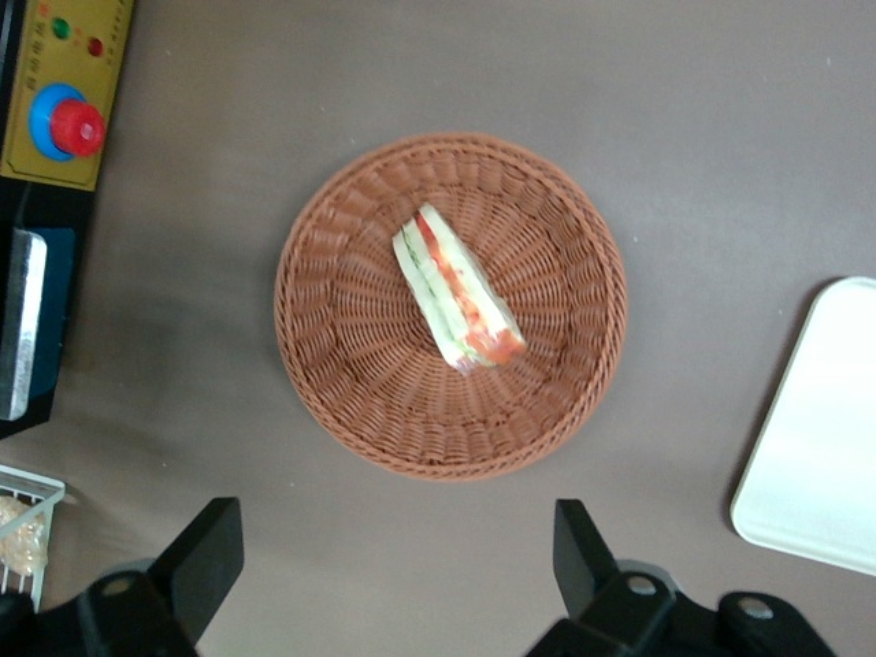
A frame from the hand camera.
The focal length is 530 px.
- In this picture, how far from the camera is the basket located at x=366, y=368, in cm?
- Approximately 50.2 centimeters.
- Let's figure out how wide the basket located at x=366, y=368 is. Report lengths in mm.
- That'd be about 293 millimeters.
